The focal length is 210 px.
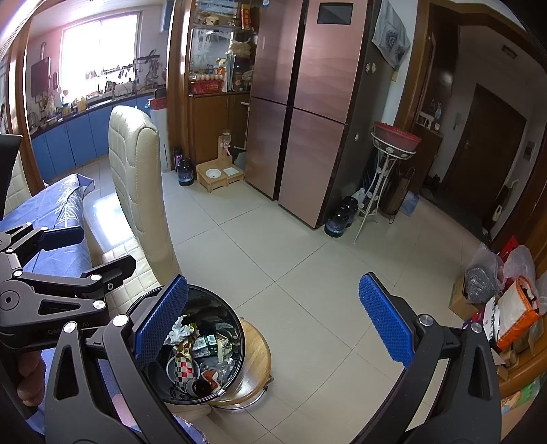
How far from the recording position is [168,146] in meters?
1.887

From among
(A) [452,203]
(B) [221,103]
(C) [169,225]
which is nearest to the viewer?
(C) [169,225]

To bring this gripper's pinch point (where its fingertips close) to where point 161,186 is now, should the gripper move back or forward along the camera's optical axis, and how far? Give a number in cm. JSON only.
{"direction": "forward", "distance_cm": 20.2}

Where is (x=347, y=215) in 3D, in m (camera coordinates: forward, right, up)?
(1.478, 0.546, 0.029)

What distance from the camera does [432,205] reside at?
2258mm

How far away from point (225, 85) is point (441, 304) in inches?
97.72

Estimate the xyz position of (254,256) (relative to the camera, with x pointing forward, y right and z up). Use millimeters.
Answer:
(1302, -114, -233)

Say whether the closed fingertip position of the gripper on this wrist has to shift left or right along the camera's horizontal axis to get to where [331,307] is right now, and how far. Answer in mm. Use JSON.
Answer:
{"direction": "right", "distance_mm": 324}

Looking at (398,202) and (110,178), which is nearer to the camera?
(398,202)

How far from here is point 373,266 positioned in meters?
1.336

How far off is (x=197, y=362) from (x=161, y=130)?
204.6 centimetres

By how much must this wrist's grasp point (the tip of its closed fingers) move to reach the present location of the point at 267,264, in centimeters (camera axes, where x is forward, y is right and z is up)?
(113.8, -3.1, -24.1)

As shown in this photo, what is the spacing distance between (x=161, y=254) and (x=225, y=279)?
2.635ft

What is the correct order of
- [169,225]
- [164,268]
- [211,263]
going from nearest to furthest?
[164,268]
[211,263]
[169,225]

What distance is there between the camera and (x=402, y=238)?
63.33 inches

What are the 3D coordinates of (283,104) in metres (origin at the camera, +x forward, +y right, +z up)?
(1.258, 0.072, 0.764)

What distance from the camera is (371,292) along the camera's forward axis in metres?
0.097

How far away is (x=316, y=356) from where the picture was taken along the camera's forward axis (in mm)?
855

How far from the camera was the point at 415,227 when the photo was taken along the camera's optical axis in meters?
1.770

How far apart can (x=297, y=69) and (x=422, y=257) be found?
173.1 centimetres

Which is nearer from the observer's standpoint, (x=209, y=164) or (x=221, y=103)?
(x=221, y=103)

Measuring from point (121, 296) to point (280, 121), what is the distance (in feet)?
4.425

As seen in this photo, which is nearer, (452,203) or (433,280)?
(433,280)

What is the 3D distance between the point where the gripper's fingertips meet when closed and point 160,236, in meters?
0.324

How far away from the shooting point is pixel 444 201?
7.782 ft

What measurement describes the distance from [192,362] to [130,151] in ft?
1.518

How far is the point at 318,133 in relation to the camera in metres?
1.175
